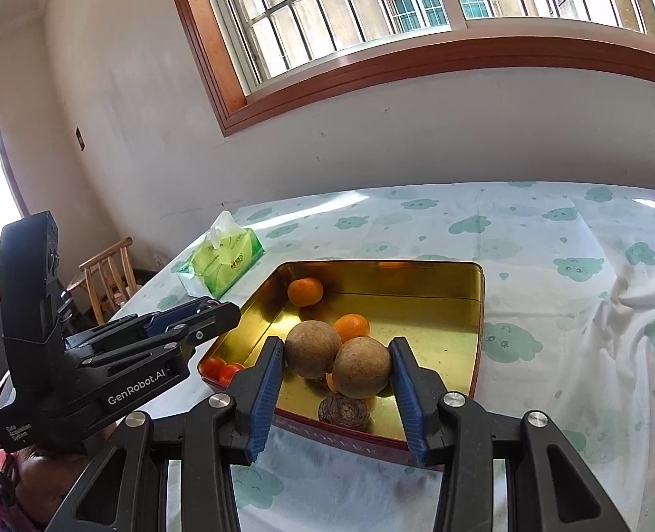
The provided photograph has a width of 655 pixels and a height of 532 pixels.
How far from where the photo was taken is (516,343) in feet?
0.699

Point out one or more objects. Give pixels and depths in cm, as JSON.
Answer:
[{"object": "wooden chair", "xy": [110, 275], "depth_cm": 111.6}]

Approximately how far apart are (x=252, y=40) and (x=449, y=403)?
3.778 ft

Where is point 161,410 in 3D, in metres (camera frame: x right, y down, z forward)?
(-0.198, 0.169, 0.275)

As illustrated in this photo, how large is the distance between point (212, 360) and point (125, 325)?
110 mm

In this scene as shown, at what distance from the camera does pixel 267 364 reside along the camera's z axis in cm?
9.5

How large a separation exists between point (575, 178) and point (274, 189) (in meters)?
0.857

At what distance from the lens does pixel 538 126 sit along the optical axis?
433mm

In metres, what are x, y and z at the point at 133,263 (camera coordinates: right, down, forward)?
(-1.879, -0.032, 2.391)

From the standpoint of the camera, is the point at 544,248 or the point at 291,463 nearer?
the point at 291,463

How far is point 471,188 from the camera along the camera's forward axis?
1.555 feet

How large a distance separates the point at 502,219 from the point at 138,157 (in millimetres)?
1638

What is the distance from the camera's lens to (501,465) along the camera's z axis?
136 millimetres

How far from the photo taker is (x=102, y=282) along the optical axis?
1150mm

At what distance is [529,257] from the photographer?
292 mm

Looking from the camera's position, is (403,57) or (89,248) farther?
(89,248)

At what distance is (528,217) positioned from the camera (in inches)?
13.94

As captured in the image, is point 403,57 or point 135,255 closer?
point 403,57
